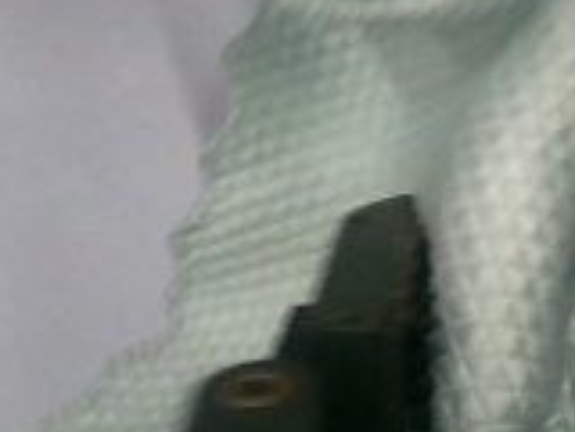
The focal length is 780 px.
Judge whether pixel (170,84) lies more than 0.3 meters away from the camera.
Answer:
no
